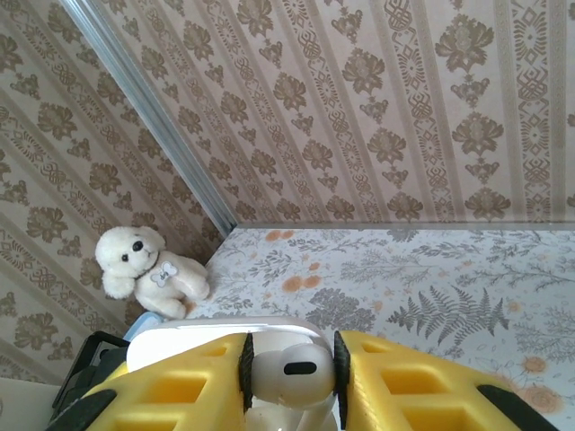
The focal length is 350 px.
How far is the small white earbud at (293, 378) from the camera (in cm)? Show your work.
Real span ≈ 1.5 cm
Endpoints: (293, 346), (293, 408)
Apparent span = 408 - 346 = 62 px
Depth = focal length × real span / apparent span = 350 × 1.5 / 62 = 8.5 cm
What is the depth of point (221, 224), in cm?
96.9
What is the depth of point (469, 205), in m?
0.609
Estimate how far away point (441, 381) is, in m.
0.065
